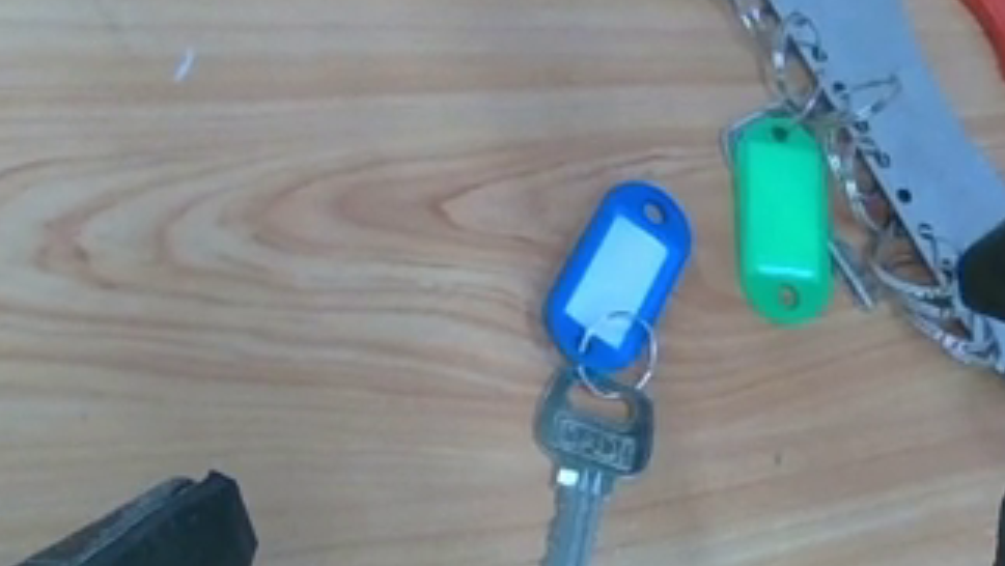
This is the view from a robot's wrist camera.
If the robot visits the green-tagged key located at <779, 169> first and then the blue tag located at <605, 303>, which way does it travel between them, right or left?
Left
Is the green-tagged key located at <779, 169> the wrong answer to 'which is more to the left in this image, the green-tagged key located at <779, 169> or the blue tag located at <605, 303>?'
Yes
If the gripper ignored the item closer to the image's bottom edge, which of the blue tag located at <605, 303> or the green-tagged key located at <779, 169> would it pick?
The green-tagged key
